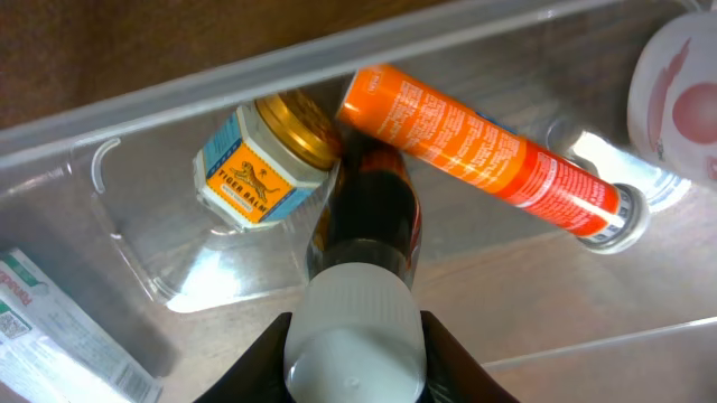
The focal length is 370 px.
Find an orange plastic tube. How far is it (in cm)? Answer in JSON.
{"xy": [482, 151], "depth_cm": 14.0}
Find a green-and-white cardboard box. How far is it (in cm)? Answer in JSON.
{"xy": [56, 325], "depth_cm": 19.3}
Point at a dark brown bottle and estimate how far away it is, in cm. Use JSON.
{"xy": [364, 213], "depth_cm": 10.5}
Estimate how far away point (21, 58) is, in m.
0.151
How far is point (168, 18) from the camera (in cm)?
14.5
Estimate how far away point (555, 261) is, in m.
0.203
